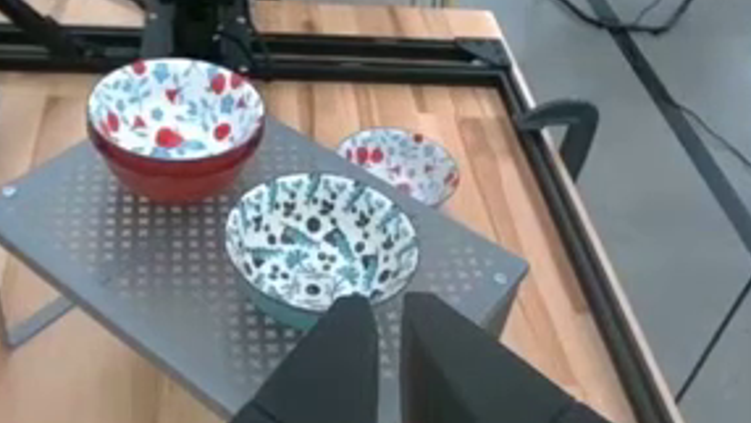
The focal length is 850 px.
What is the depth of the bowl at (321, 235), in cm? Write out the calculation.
Actual size ≈ 11.0 cm
Opposite edges: (240, 273), (402, 212)
Size in pixels = sqrt((402 - 240)^2 + (273 - 212)^2) = 173 px
Depth = focal length * actual size / size in pixels = 850 * 11.0 / 173 = 54.0 cm
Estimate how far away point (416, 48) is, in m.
1.060
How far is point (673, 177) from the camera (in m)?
2.315
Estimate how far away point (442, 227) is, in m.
0.621
